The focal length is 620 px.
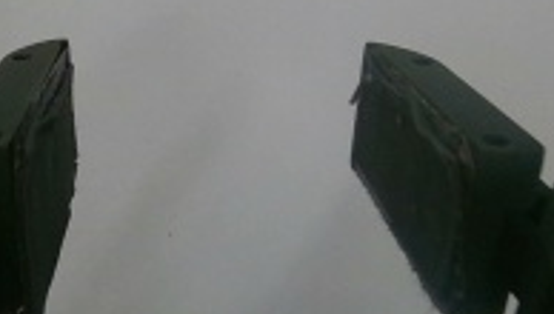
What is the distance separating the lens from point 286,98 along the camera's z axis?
0.18 m

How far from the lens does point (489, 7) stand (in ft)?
0.66

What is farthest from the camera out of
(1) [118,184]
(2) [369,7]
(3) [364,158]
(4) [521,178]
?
(2) [369,7]

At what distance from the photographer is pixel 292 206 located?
17.6 cm

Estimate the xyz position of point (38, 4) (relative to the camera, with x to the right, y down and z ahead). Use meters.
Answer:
(-0.069, -0.044, 0.168)

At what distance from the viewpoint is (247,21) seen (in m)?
0.18

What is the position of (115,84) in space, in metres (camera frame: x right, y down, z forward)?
(-0.046, -0.020, 0.170)

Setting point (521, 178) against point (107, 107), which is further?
point (107, 107)

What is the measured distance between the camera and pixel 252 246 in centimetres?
17.2

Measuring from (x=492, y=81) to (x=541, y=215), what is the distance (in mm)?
123

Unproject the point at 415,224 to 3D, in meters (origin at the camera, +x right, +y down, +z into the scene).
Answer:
(0.020, 0.010, 0.097)

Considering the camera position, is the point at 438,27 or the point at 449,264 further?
the point at 438,27

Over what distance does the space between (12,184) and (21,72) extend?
25 mm

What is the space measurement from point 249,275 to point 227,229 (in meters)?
0.01

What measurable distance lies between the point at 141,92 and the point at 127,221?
36 millimetres

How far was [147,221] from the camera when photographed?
6.53 inches

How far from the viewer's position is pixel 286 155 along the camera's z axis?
0.18 metres

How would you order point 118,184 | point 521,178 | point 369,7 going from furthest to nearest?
point 369,7, point 118,184, point 521,178

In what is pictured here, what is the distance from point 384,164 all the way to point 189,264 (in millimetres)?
78

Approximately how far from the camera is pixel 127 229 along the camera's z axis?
0.16 meters

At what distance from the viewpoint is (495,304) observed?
8.9 cm

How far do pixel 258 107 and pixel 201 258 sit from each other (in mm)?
45
